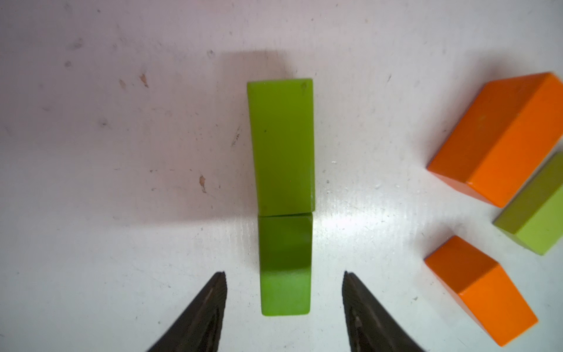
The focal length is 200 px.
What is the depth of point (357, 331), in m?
0.080
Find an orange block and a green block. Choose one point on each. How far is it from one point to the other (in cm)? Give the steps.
Orange block: at (505, 136), depth ~ 9.6 cm
Green block: at (280, 100), depth ~ 8.8 cm
Gap across the image ~ 11.1 cm
Depth gap = 9.6 - 8.8 = 0.8 cm
Straight-line distance = sqrt(gap across the image**2 + depth gap**2) = sqrt(11.1**2 + 0.8**2) = 11.1 cm
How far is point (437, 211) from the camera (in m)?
0.137
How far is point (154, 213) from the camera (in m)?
0.128
